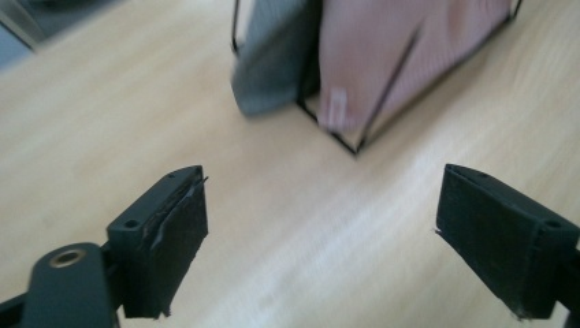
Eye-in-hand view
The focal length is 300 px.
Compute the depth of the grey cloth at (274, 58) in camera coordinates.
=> 195 mm, roughly.
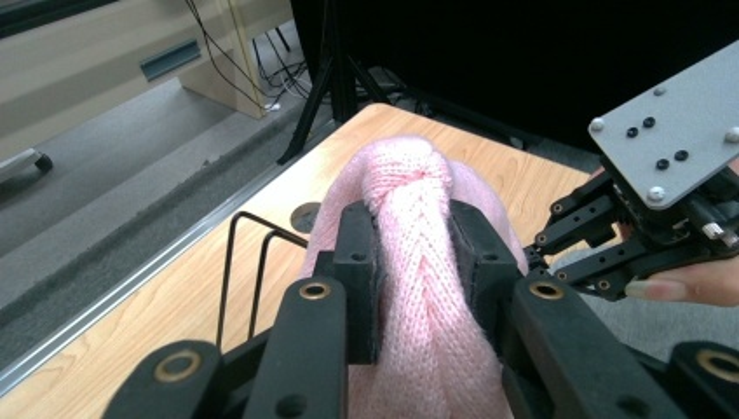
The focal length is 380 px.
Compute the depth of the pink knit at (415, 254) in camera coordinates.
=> 84 mm, roughly.
